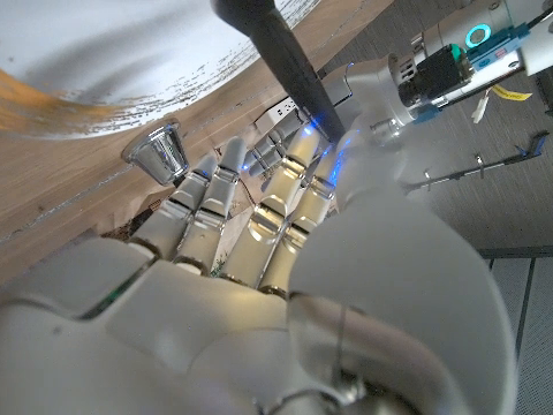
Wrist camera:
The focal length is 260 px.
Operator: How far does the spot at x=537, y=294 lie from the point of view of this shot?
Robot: About 165.2 cm
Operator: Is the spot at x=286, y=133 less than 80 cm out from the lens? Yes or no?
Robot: Yes
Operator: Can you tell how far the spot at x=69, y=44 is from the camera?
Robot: About 10.1 cm
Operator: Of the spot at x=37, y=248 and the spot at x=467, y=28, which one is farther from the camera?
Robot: The spot at x=37, y=248
